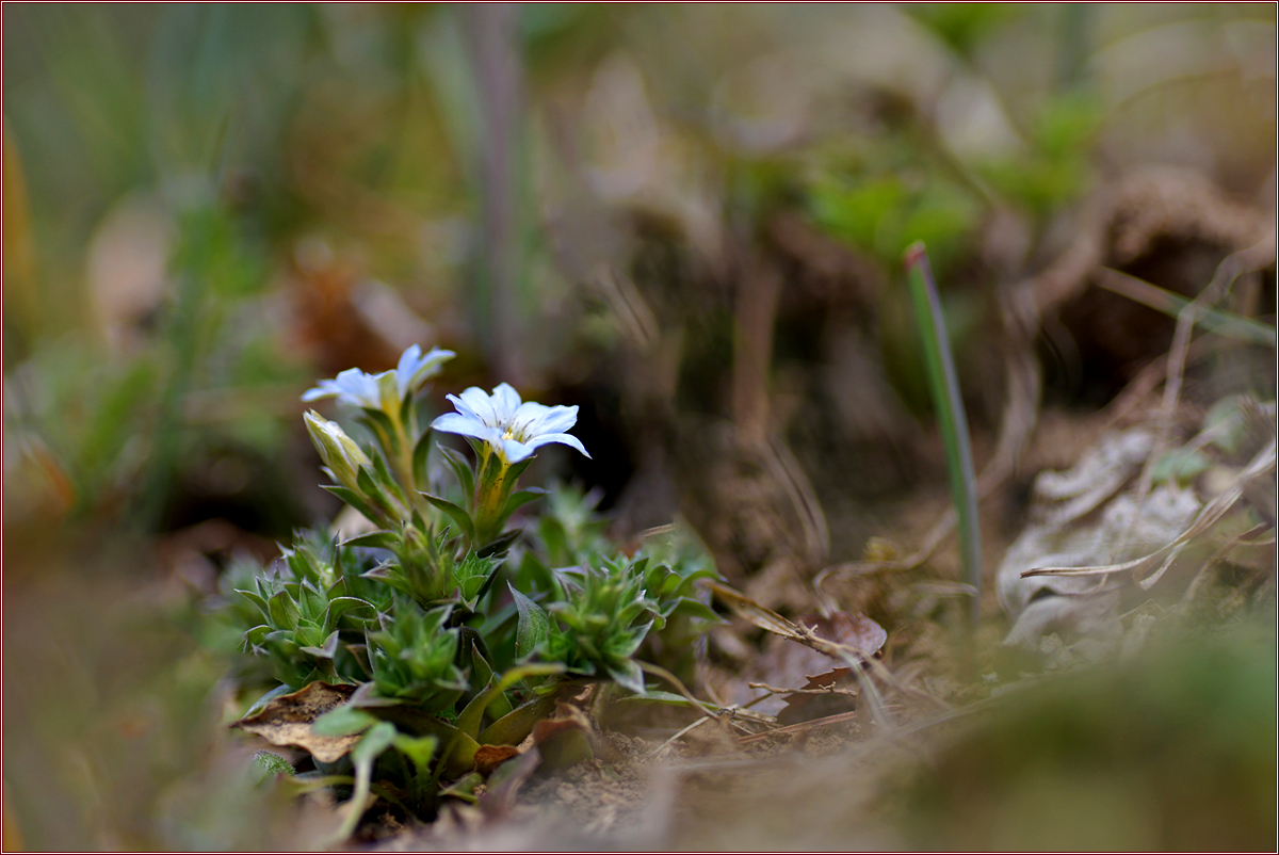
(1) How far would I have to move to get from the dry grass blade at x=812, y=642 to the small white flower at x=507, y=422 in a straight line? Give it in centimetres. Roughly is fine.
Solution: 4
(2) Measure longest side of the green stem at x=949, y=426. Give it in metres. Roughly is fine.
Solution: 0.04
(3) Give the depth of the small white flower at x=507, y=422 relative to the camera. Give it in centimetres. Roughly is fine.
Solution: 10
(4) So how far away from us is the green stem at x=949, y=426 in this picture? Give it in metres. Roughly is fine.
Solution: 0.11
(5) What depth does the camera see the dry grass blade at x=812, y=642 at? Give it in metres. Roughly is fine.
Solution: 0.10
